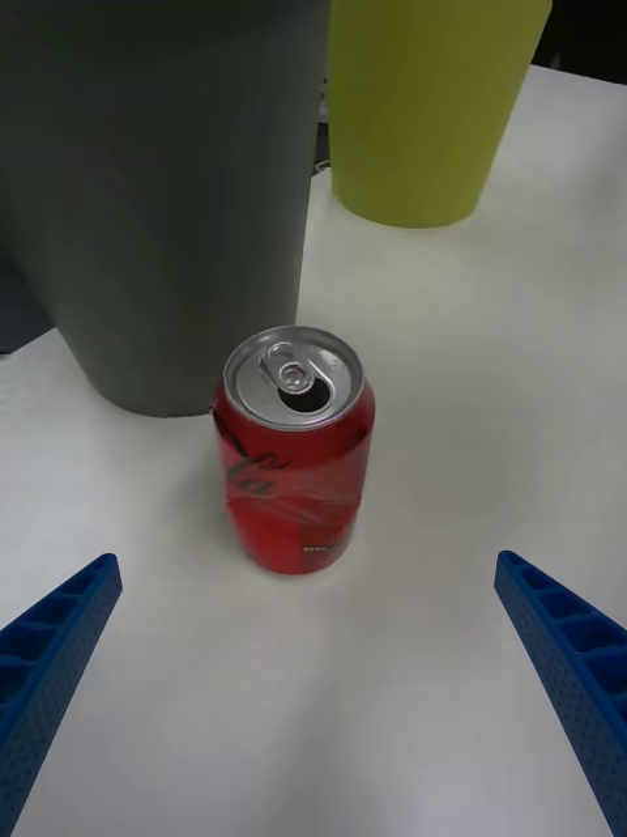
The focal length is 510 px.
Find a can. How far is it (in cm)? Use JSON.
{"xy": [294, 428], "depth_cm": 18.3}
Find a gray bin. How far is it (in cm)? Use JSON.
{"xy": [160, 192], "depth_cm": 21.6}
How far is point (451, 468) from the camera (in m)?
0.321
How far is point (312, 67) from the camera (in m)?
0.222
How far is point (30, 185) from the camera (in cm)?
21.1
